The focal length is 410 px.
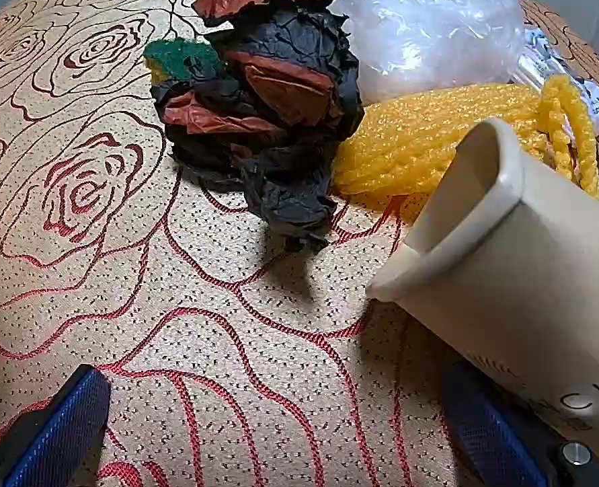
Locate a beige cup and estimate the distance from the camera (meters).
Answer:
[543,304], 0.064 meters

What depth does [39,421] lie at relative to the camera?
0.07 metres

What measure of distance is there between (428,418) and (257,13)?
0.13 m

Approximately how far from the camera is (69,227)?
0.14 metres

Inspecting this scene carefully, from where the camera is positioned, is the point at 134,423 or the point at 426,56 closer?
the point at 134,423

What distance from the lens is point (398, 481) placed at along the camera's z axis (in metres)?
0.10

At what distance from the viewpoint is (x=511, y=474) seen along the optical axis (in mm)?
67

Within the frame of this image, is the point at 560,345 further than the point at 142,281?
No

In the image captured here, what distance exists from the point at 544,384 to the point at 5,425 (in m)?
0.15

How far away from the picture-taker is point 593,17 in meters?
0.61

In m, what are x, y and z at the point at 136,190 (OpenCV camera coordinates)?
(-0.065, -0.022, 0.156)

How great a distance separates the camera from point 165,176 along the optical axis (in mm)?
161

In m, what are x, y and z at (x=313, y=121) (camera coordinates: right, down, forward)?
(0.005, -0.037, 0.124)

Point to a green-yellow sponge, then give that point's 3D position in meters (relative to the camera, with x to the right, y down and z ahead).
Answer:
[183,56], at (-0.047, -0.077, 0.154)

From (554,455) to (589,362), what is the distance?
20mm

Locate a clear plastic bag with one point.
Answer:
(435, 21)

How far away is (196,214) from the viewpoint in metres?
0.15

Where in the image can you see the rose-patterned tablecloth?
[12,230]

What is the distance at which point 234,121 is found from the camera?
0.432ft

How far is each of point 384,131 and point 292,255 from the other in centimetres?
5.3

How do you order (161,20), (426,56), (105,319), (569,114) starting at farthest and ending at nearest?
(161,20), (426,56), (105,319), (569,114)
